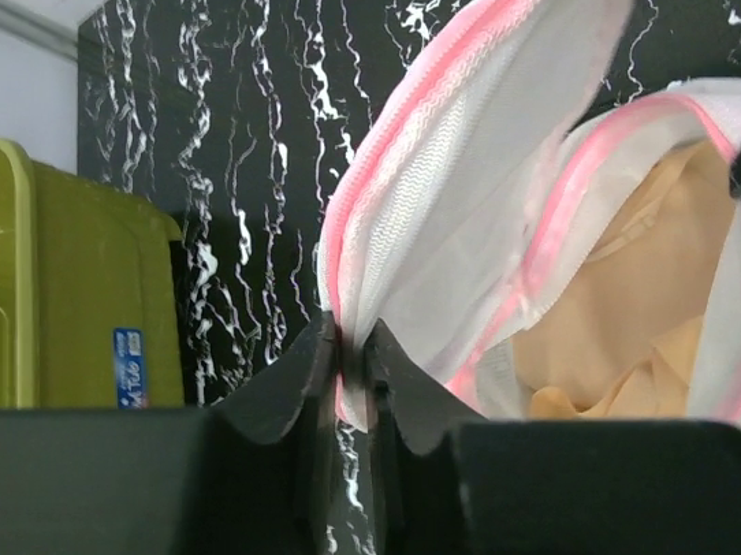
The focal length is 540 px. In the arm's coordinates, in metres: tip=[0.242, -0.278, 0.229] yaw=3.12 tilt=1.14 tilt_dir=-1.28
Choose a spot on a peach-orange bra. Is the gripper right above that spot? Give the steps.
Peach-orange bra: pixel (644, 298)
Where the gripper would land: (533, 346)
Offset right in the picture ≈ 0.059 m
Offset up in the picture ≈ 0.024 m
Picture right, in the arm's axes = (cos(yaw), sin(yaw)) = (cos(3.12), sin(3.12)) = (-1.000, 0.022)
Picture up, in the arm's axes = (-sin(yaw), cos(yaw)) = (-0.022, -1.000)
Move = offset right × picture right + offset up × picture up = 0.059 × (-1.000, 0.022) + 0.024 × (-0.022, -1.000) = (-0.060, -0.023) m
New position = tip + move = (0.242, -0.278) + (-0.060, -0.023) = (0.182, -0.301) m
Distance to move = √((-0.060)² + (-0.023)²) = 0.064 m
Lined up (within 0.02 m)? 0.064 ≥ 0.02, so no
